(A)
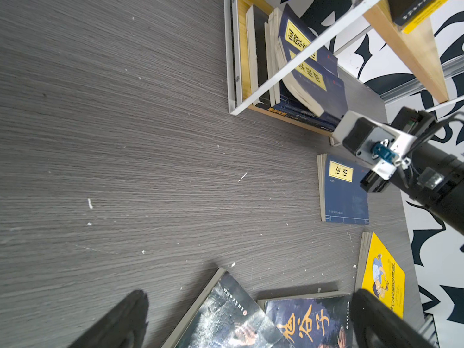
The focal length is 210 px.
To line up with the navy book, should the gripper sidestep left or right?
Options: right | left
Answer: right
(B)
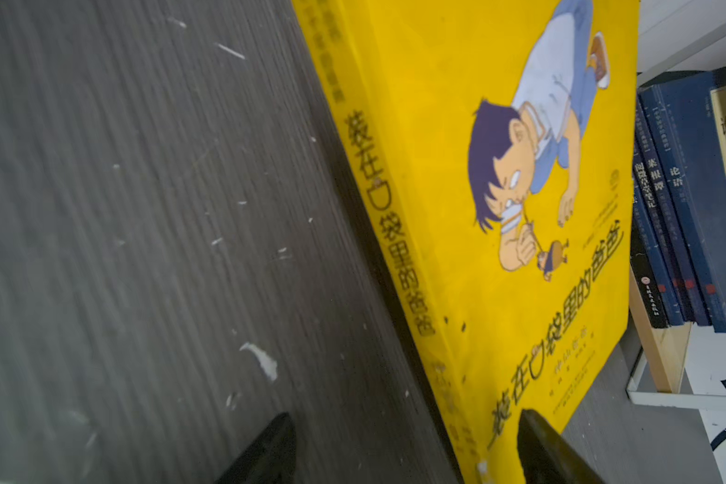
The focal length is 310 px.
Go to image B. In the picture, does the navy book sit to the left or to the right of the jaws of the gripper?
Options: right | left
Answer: right
